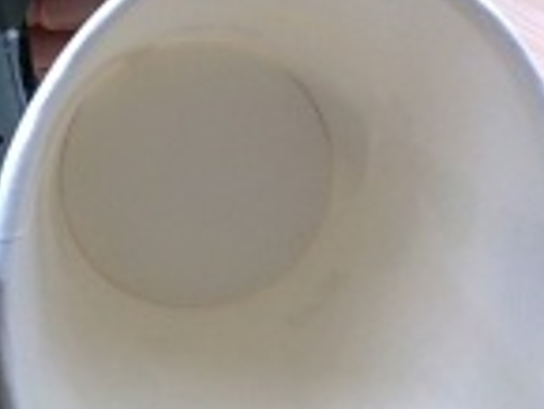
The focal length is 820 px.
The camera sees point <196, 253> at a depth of 16 cm.
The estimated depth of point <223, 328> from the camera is 15 cm.
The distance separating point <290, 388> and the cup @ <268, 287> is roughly 3 cm.
